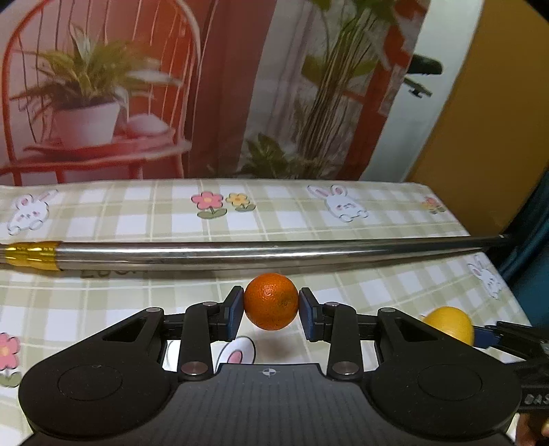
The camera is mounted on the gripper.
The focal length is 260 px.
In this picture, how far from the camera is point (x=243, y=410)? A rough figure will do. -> ~0.05 metres
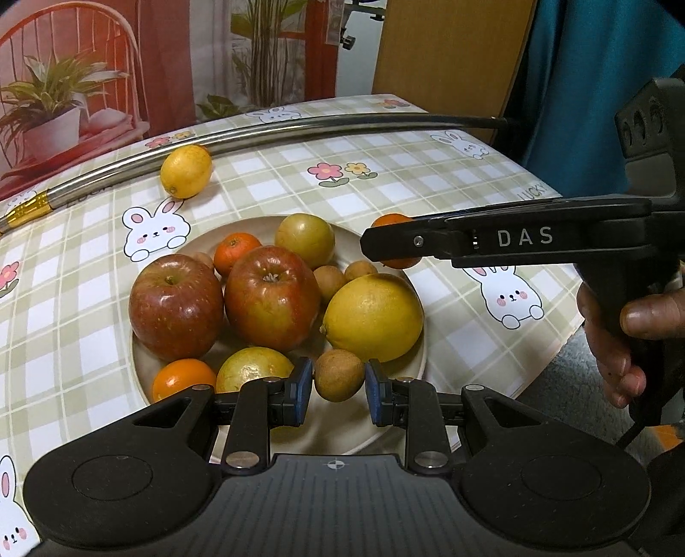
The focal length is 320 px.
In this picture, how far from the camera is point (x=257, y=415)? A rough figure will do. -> ~0.08 metres
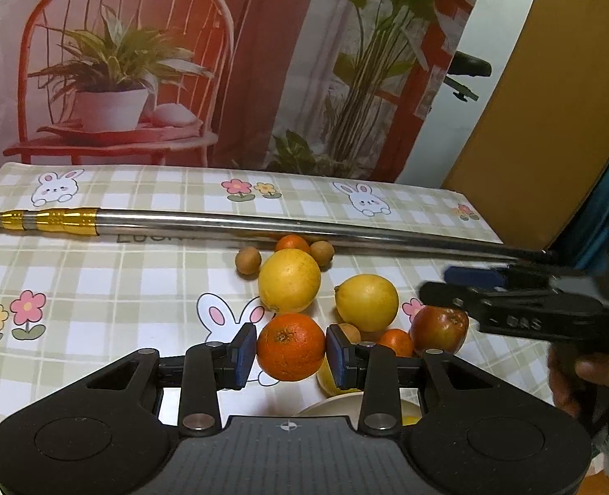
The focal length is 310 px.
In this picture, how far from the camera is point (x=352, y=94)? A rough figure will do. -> ~0.61 metres
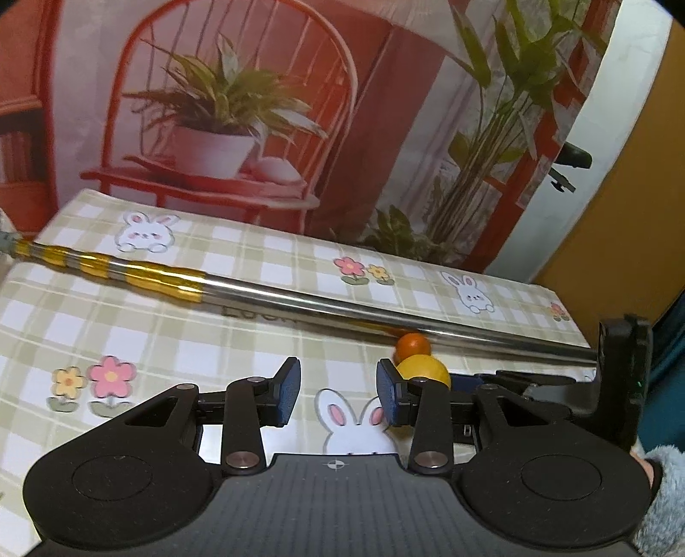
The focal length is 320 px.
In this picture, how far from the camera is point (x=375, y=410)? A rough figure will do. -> ~0.27 metres
